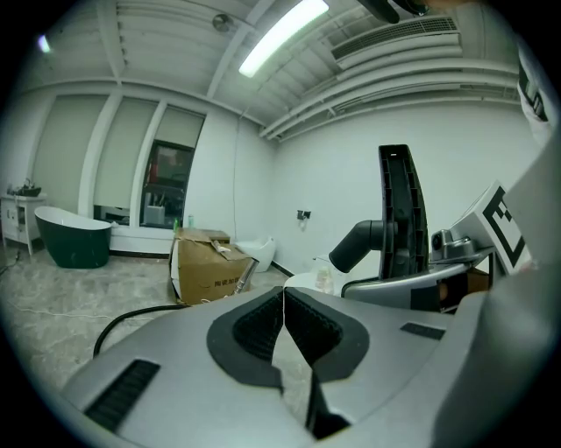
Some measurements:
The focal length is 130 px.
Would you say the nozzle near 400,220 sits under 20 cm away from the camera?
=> Yes
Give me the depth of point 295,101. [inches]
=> About 67.0 in
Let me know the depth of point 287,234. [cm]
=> About 217.8 cm
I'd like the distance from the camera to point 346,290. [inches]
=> About 3.7 in
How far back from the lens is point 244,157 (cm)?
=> About 227.1 cm
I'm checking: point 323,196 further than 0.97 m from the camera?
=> Yes
